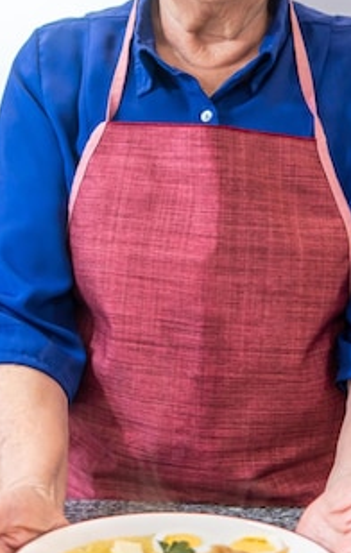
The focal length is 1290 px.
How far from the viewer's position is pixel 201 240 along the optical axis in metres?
1.29

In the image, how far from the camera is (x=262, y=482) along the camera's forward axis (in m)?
1.31

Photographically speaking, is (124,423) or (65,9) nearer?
(124,423)

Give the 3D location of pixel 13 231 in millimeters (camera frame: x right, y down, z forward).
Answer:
(-161, -45, 1296)

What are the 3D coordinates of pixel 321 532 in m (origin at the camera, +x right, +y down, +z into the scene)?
(0.11, 0.19, 1.00)

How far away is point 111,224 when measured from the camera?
1.31 m

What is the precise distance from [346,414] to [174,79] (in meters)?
0.39

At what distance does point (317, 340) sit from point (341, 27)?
35cm

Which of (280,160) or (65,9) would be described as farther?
(65,9)

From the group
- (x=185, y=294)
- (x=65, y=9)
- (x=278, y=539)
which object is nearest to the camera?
(x=278, y=539)

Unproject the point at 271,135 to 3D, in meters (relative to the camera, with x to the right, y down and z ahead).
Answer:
(0.10, -0.15, 1.33)

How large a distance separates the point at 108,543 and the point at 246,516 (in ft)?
0.74

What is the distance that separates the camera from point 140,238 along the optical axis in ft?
4.28

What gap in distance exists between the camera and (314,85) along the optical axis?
135 cm

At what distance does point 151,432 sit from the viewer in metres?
1.32

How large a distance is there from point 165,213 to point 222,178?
68 millimetres

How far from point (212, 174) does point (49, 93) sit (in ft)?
0.63

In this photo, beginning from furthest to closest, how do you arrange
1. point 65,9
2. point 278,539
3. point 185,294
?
point 65,9 → point 185,294 → point 278,539

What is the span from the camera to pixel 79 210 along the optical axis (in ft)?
4.34

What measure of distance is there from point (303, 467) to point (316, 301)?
6.7 inches

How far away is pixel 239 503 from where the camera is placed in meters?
1.31

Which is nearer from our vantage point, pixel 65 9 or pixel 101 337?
pixel 101 337

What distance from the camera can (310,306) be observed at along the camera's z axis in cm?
130
